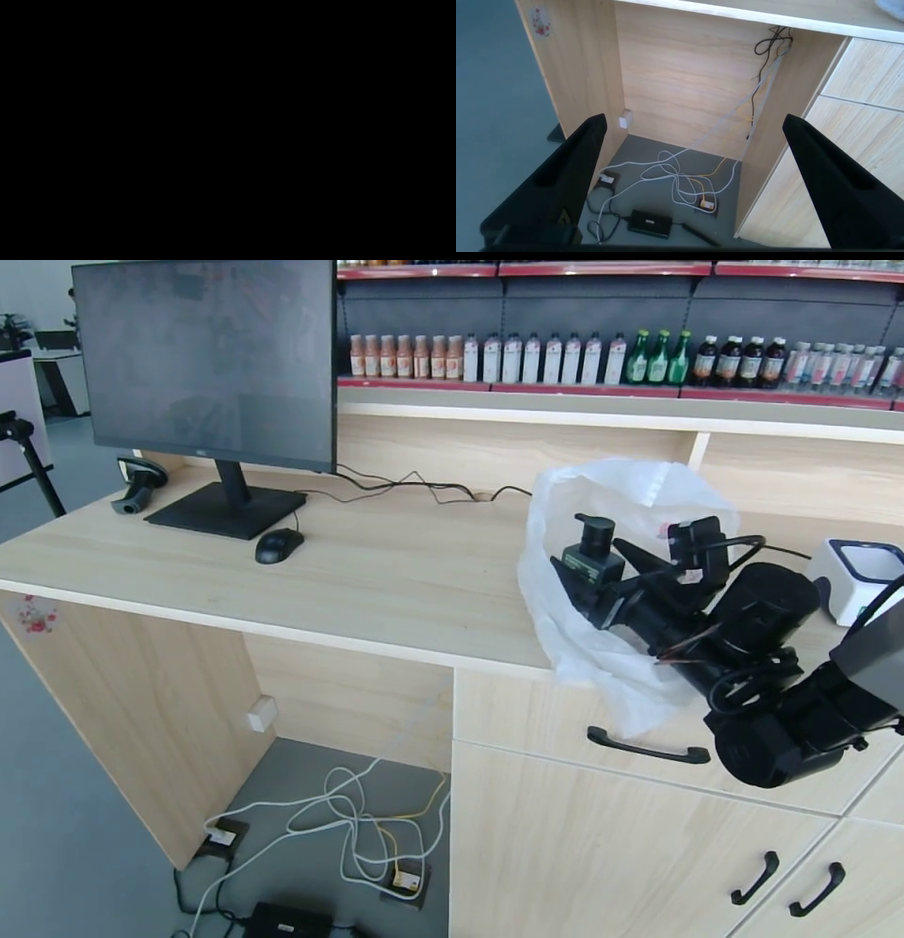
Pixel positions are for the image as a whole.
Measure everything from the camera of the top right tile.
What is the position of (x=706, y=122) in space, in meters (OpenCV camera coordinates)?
(0.151, -0.039, 1.260)

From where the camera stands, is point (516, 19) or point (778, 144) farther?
point (516, 19)

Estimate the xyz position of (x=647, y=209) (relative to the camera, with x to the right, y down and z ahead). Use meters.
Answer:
(-0.153, 0.395, 1.148)

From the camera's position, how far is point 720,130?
1267 mm

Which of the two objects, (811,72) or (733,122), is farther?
(733,122)

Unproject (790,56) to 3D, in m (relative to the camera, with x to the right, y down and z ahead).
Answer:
(0.398, -0.262, 0.818)

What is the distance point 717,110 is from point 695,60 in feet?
0.945

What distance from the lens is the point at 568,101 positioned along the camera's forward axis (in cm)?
82.8

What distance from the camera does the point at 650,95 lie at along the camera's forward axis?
1.227m

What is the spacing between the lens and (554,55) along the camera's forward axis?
0.704 meters

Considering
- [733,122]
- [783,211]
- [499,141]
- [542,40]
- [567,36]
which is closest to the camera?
[542,40]

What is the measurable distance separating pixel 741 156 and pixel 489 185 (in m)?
1.380

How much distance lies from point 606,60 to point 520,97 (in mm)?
1074

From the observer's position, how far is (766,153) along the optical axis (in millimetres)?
835

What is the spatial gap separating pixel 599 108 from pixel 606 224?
1.775 feet

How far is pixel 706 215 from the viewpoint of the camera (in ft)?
3.746

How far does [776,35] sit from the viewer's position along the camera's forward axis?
0.877m

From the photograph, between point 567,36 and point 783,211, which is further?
point 783,211

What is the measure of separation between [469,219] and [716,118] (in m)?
1.280

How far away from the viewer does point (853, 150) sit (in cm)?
58.1

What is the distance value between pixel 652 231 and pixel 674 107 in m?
0.615

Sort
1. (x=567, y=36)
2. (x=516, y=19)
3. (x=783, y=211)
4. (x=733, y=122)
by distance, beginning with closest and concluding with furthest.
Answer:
(x=567, y=36) → (x=783, y=211) → (x=733, y=122) → (x=516, y=19)

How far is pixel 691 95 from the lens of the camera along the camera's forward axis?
3.819 feet
